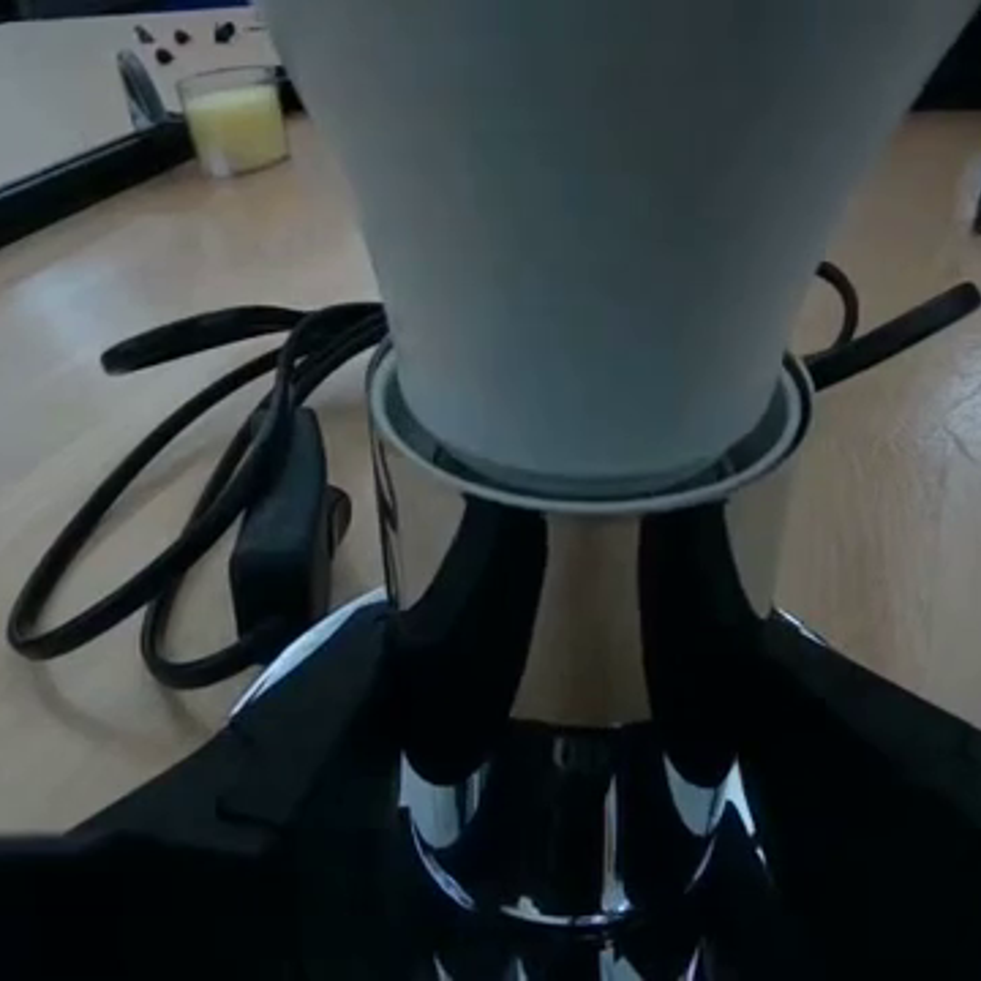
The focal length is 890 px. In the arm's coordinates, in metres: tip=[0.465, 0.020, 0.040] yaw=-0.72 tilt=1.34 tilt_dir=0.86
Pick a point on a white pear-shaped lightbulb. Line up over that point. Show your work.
White pear-shaped lightbulb: at (606, 151)
Going straight down, the gripper lands at: (567, 843)
Offset right in the picture ~ 0.002 m
Offset up in the picture ~ -0.025 m (measured in the arm's xy plane; from this camera angle, the point appears above the landing spot)
Picture right, in the arm's axes = (cos(yaw), sin(yaw)) = (cos(-0.72), sin(-0.72)) = (0.752, -0.659)
Picture up, in the arm's axes = (-sin(yaw), cos(yaw)) = (0.659, 0.752)
Move = offset right * picture right + offset up * picture up = 0.002 * (0.752, -0.659) + (-0.025) * (0.659, 0.752) = (-0.015, -0.020) m
Target = tip + move = (0.465, 0.020) + (-0.015, -0.020) = (0.450, 0.000) m
Length of the move = sqrt((-0.015)**2 + (-0.020)**2) = 0.025 m
Lined up before the move (within 0.02 m)? 0.025 >= 0.02, so no
